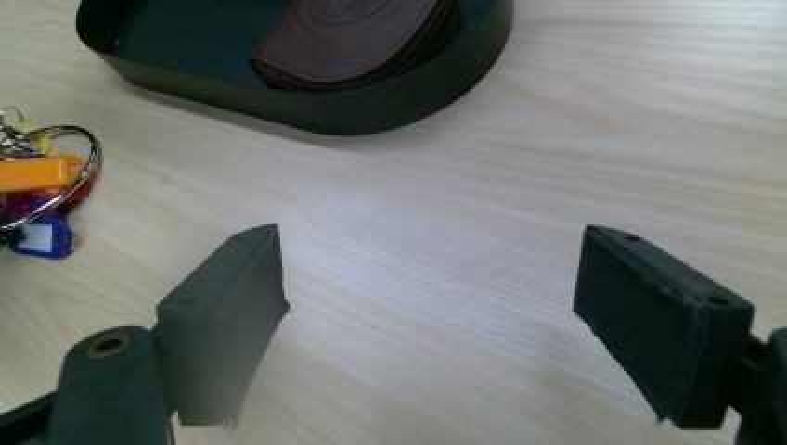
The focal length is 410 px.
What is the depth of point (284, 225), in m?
0.187
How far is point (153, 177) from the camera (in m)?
0.224
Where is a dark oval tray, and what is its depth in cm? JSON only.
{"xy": [307, 97], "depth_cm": 17.8}
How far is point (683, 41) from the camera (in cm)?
17.6
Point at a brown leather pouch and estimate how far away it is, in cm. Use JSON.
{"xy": [355, 30], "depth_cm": 18.7}
